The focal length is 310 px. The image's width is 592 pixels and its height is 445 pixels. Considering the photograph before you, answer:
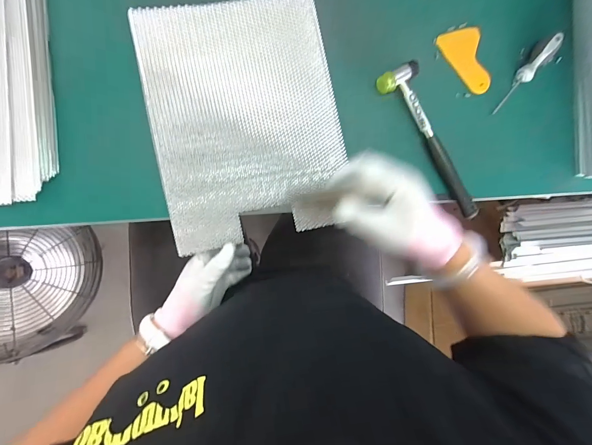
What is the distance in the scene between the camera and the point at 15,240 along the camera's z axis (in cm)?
79.6

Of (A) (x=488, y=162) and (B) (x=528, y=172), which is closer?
(B) (x=528, y=172)

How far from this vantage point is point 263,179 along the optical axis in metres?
0.43

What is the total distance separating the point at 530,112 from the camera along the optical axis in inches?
23.43

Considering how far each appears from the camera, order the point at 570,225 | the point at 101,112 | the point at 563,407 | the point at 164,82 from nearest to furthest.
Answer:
1. the point at 563,407
2. the point at 164,82
3. the point at 101,112
4. the point at 570,225

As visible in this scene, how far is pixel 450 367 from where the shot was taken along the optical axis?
0.916 ft

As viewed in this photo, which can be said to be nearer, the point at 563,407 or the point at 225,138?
the point at 563,407

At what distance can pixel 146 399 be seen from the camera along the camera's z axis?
25.2cm

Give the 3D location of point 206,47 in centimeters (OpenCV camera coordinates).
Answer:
(-12.3, -24.0, 42.3)

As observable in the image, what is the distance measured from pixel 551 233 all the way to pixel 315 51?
113.3cm

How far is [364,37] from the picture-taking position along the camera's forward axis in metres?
0.48

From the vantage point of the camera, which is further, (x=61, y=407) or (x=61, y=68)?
(x=61, y=68)

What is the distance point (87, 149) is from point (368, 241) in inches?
17.80

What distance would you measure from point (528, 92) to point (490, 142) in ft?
0.43

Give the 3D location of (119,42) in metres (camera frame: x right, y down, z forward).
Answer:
(-0.275, -0.280, 0.480)

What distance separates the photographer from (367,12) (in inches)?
18.57

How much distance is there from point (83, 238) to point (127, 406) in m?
0.86

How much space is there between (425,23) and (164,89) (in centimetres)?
39.7

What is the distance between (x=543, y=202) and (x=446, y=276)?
960 mm

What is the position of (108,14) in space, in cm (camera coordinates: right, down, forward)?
(-28.4, -31.4, 46.5)

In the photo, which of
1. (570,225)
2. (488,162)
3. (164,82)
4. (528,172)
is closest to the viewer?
(164,82)

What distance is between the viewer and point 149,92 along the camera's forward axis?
1.321ft

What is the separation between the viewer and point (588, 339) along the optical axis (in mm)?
896
